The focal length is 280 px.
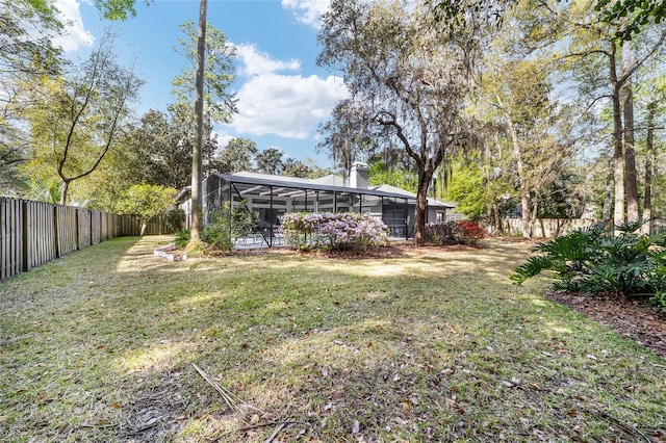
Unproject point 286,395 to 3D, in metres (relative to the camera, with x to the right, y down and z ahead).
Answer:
(-0.30, 1.13, 1.82)

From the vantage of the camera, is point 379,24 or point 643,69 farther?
point 643,69

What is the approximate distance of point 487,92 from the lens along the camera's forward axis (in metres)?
13.0

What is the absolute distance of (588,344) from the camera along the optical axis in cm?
254

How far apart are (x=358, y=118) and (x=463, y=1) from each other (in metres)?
5.70

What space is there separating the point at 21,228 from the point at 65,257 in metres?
2.56

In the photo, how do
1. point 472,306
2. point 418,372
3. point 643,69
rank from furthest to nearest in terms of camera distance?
point 643,69 → point 472,306 → point 418,372

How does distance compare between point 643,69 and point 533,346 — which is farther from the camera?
point 643,69

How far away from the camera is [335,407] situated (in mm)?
1711

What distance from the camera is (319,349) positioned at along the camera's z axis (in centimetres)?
240

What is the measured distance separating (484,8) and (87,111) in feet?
44.7

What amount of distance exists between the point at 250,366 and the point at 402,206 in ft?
51.4

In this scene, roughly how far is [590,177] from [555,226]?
150 inches

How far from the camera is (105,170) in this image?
15.6 meters

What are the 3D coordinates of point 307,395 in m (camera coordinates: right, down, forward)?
(-0.16, 1.13, 1.82)

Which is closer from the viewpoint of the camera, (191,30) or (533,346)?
(533,346)

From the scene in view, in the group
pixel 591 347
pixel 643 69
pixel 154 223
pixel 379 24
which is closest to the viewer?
pixel 591 347

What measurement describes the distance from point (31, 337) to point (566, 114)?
14.7 metres

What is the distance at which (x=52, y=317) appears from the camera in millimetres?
3088

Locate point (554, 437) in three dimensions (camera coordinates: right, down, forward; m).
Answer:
(1.16, 1.13, 1.48)

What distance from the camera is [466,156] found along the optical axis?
31.2 ft

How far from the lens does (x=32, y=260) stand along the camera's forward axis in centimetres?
566

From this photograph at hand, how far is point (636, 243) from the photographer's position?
139 inches
